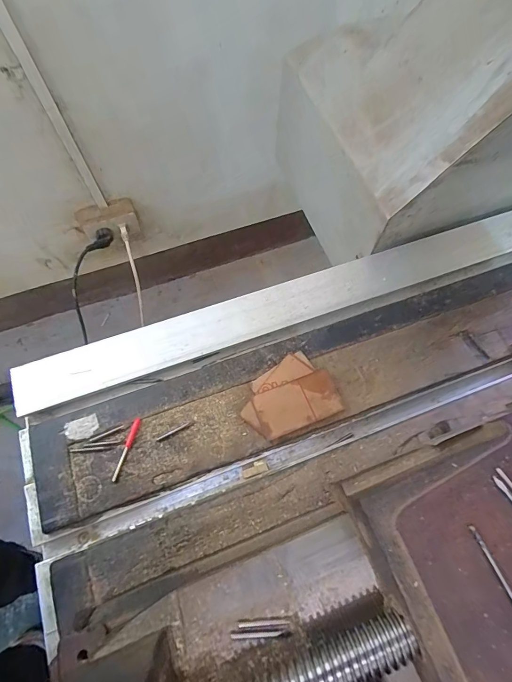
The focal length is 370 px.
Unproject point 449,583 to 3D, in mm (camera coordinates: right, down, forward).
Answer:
(89, 112, 169)

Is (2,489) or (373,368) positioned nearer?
(373,368)

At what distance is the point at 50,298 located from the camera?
1.038m

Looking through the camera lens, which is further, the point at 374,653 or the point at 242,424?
the point at 242,424

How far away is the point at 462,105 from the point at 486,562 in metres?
0.324

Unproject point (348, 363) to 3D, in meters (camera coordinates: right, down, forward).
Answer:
(0.080, 0.020, 0.317)

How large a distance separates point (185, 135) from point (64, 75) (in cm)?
27.1

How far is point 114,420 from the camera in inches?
11.50

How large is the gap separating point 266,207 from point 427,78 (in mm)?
776

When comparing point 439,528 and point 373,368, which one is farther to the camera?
point 373,368

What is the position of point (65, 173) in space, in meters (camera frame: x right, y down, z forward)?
(-0.385, -0.339, 0.739)

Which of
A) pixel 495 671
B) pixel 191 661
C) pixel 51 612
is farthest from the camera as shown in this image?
pixel 51 612

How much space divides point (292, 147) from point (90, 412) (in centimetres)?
83.3

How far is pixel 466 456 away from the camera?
193 mm

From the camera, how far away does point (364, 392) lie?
0.308 m

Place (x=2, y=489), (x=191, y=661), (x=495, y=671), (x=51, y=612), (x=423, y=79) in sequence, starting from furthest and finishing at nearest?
(x=2, y=489), (x=423, y=79), (x=51, y=612), (x=191, y=661), (x=495, y=671)

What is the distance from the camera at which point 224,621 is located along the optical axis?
0.194 m

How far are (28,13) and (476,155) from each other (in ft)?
2.034

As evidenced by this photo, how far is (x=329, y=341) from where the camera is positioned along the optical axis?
32.4 centimetres

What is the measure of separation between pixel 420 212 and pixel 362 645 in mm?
338

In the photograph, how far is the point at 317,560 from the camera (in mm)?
207

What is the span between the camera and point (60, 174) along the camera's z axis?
2.411 feet

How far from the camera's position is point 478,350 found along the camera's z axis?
0.327 m
